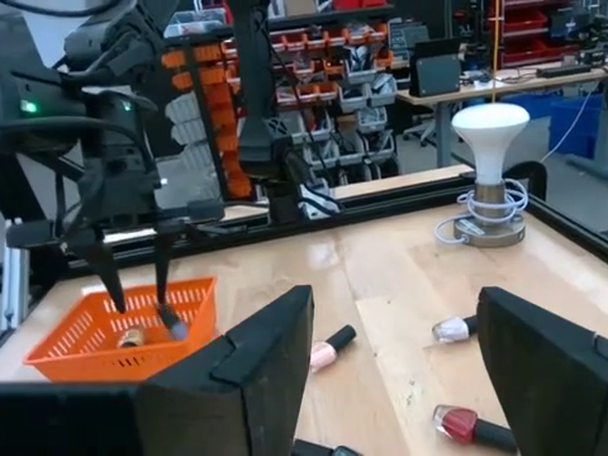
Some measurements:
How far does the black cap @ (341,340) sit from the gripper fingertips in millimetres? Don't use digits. Three hundred five millimetres.
